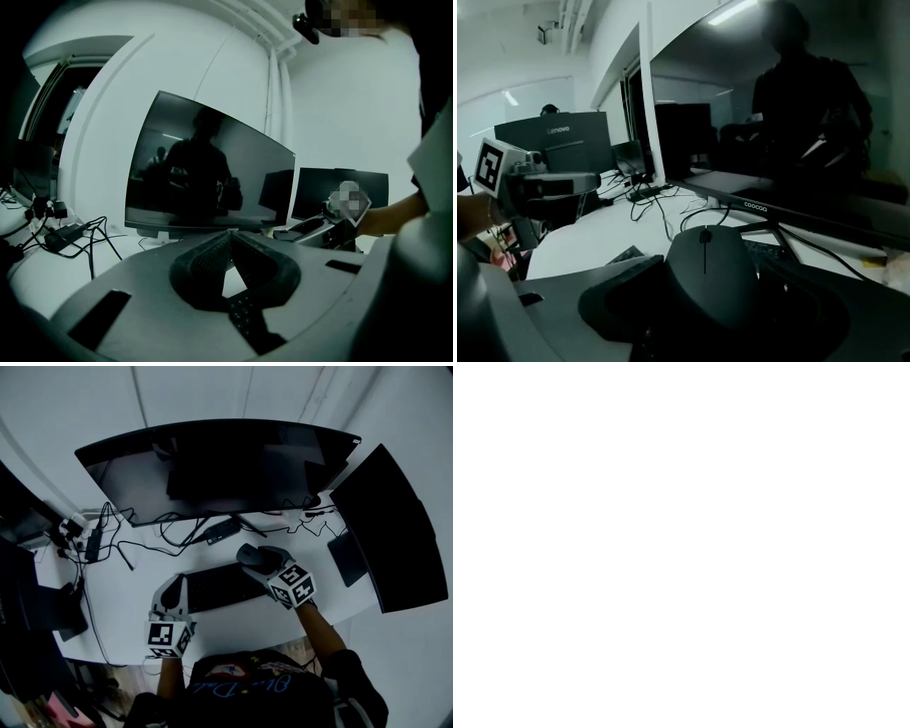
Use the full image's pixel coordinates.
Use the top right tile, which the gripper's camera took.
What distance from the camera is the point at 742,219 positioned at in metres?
0.391

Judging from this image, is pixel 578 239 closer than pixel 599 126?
Yes

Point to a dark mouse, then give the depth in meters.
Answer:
(708, 265), 0.080 meters

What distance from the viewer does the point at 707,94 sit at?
256mm

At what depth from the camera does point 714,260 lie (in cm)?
8.3

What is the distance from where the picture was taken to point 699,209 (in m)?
0.494

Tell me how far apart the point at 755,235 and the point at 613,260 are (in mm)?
325

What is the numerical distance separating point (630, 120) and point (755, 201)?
5.476ft

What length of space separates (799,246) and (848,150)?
227mm

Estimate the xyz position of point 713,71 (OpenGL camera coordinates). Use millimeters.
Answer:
(46, 193, -229)

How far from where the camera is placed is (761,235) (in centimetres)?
30.9

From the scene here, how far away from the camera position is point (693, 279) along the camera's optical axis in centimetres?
7.3

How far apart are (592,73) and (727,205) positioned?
2821 millimetres

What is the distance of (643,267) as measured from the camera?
0.237ft

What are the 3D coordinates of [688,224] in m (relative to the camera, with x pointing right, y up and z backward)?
(0.011, -0.124, -0.423)

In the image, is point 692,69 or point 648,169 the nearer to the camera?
point 692,69

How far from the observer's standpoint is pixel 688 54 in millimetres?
259

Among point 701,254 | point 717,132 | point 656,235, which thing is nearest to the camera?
point 701,254
